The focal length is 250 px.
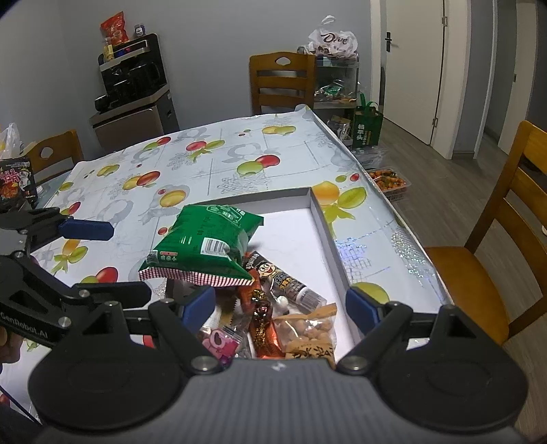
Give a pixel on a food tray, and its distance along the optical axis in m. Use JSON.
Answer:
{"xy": [389, 179], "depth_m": 1.579}

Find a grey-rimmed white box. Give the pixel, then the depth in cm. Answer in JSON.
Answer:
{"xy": [318, 213], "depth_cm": 34.8}

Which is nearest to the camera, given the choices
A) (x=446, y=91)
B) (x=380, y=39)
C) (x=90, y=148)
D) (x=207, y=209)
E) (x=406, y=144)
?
(x=207, y=209)

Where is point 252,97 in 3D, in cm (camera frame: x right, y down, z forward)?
(-16.5, -82.5, 145.6)

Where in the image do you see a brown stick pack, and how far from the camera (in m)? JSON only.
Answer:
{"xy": [280, 278], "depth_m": 0.282}

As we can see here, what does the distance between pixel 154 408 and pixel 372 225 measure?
34.4 centimetres

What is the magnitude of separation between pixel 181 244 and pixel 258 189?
9.59 inches

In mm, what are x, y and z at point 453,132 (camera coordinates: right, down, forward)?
(1618, -881, 1815)

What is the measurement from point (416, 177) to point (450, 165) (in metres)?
0.540

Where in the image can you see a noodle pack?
(15, 183)

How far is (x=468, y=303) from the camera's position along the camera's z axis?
0.553m

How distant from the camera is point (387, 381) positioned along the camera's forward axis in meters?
0.045

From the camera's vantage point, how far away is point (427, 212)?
4.833ft

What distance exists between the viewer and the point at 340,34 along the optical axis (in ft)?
3.529

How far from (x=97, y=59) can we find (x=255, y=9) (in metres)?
1.020

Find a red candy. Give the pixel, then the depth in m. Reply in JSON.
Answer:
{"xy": [263, 328], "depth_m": 0.230}

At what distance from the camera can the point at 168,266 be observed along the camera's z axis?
0.748 feet

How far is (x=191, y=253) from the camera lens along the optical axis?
0.223 metres

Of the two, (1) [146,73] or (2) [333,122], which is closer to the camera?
(1) [146,73]

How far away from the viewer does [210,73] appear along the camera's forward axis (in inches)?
52.21

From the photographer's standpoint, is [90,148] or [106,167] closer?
[106,167]

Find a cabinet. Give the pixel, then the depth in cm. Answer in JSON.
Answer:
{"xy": [133, 92], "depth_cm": 109.5}

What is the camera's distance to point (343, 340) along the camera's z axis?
23.7 cm
